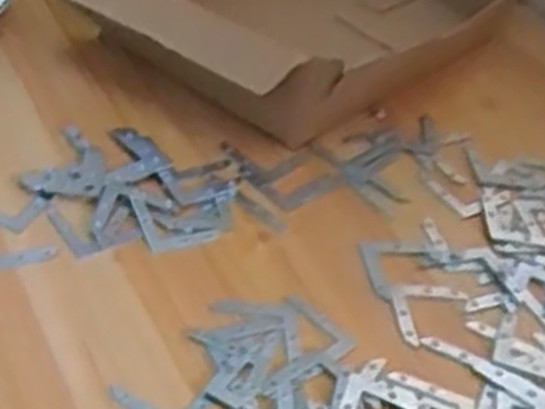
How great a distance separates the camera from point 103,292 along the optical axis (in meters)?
0.465

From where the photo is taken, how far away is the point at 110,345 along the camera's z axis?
43.8cm

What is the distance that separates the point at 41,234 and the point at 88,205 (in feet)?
0.116

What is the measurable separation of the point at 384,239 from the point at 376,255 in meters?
0.016

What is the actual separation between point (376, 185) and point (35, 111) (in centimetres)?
20.8

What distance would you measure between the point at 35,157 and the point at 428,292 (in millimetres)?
227

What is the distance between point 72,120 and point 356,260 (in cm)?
18.5

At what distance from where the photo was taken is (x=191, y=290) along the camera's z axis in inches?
18.83

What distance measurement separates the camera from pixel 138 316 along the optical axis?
452 millimetres

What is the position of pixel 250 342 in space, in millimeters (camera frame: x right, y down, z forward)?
(-11, 67, 460)

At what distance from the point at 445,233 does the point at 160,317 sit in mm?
192

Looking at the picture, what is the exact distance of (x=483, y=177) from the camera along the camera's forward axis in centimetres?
61.4

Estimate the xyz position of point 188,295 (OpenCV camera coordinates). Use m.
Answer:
(-0.043, 0.046, 0.474)

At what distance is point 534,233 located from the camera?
1.907 ft

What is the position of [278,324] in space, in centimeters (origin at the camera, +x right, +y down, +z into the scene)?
(0.2, 6.0, 47.7)

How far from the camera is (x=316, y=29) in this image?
786mm

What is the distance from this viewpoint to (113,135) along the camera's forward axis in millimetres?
562

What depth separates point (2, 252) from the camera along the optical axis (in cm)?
47.1
